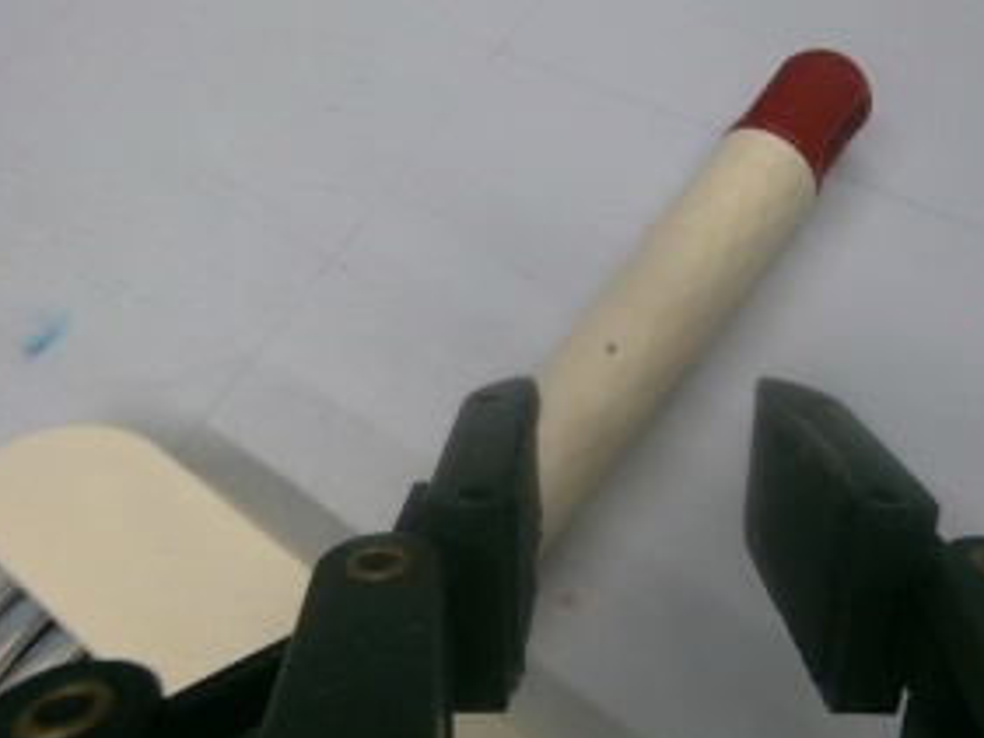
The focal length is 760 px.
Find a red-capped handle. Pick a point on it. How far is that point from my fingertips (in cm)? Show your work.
Where the fingertips would meet: at (643, 463), depth ≈ 11.2 cm
Red-capped handle: at (814, 103), depth ≈ 15.6 cm
Forward = object depth - fingertip depth = 15.6 - 11.2 = 4.4 cm
Right of the fingertips ≈ 3.9 cm
Down from the fingertips ≈ -7.2 cm
Straight-line distance = √(forward² + right² + down²) = √(4.4² + 3.9² + (-7.2)²) = 9.3 cm
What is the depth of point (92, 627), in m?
0.120
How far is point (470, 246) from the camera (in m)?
0.170
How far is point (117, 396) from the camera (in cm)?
16.0
